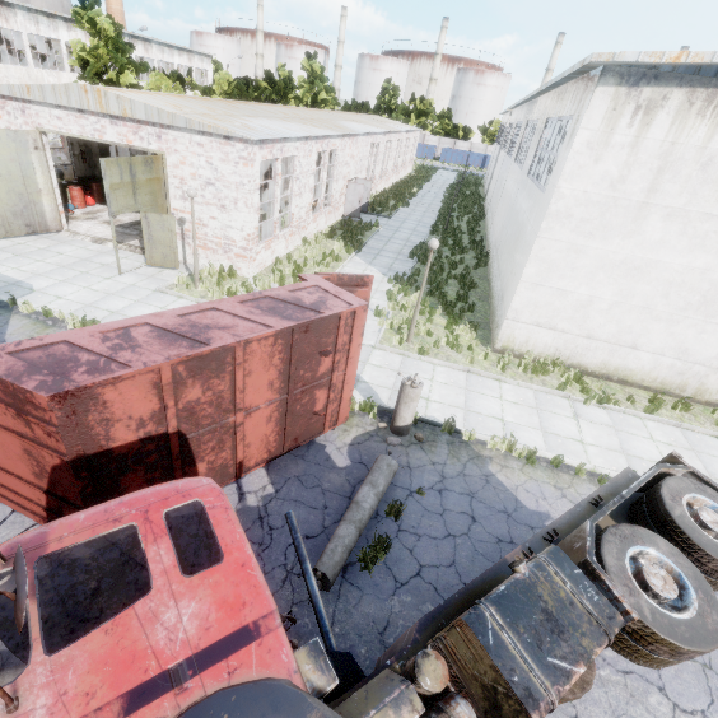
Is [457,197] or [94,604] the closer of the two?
[94,604]

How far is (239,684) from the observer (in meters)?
2.67

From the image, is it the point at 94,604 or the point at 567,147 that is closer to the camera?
the point at 94,604

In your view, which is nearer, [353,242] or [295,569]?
[295,569]

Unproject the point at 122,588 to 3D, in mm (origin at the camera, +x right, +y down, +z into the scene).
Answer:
(-2770, 2691, 4582)

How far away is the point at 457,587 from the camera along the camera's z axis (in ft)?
22.1

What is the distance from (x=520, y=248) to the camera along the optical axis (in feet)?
47.2

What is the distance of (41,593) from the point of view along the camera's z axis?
146 inches

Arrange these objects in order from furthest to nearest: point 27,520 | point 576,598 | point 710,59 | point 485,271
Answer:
point 485,271
point 710,59
point 27,520
point 576,598

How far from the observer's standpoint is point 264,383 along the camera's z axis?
23.4ft

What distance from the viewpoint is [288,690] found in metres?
2.69

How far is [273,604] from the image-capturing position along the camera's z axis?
123 inches

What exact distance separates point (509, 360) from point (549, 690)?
1121 cm

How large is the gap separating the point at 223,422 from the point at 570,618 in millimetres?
5394

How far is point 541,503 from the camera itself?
8633 mm

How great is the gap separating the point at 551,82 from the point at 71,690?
1919 centimetres

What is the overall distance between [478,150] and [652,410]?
7789cm

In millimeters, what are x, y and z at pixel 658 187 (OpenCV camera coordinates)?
(7692, -4397, 10970)

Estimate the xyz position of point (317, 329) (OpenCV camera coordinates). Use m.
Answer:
(-0.78, -0.54, 7.49)

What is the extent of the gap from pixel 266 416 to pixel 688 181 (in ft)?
39.0

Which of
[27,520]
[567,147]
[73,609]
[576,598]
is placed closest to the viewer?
[576,598]

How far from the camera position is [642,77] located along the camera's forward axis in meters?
10.0

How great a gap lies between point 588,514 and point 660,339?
961 centimetres
